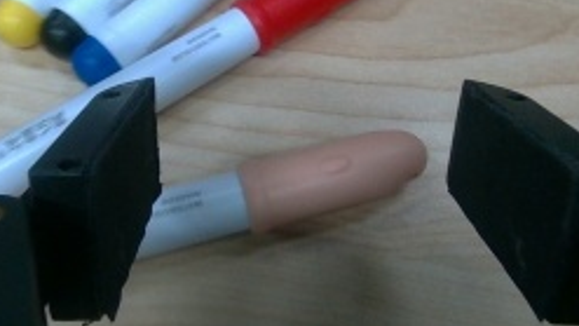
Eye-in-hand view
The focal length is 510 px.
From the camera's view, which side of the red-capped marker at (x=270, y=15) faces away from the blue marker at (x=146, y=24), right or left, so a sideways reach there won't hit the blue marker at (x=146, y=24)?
right

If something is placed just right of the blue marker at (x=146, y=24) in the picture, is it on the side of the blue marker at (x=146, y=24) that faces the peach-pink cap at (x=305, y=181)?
yes

